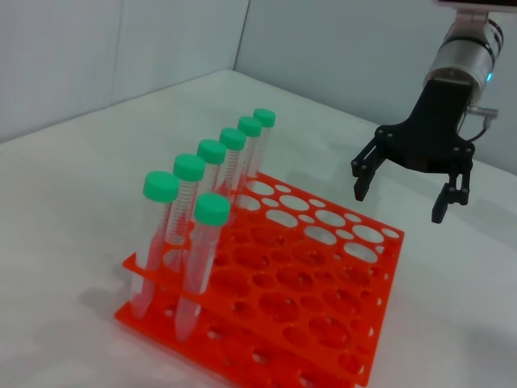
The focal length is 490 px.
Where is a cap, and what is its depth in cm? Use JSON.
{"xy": [162, 185], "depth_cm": 29.5}
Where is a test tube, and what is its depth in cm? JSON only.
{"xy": [212, 206], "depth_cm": 29.1}
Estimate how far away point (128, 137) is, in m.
0.599
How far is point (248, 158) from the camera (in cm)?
43.6
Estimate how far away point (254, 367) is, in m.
0.335
